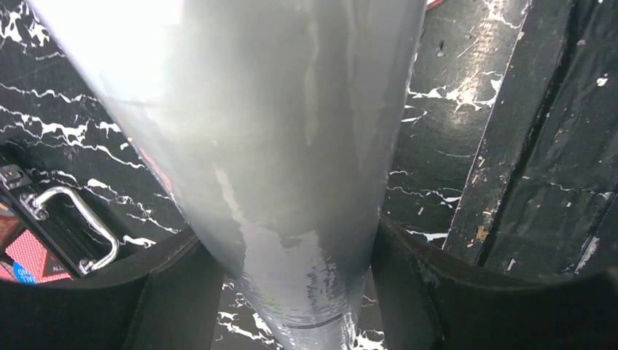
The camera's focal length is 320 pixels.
In this photo, of pixel (44, 140) and pixel (462, 96), the one closer to the camera is pixel (462, 96).
In this photo, of pixel (294, 157) and pixel (481, 122), the one closer to the camera is pixel (294, 157).
In this image, the depth of pixel (435, 125) is roughly 247mm.
Measured point to point, pixel (462, 96) and pixel (444, 87) are 14mm apart.
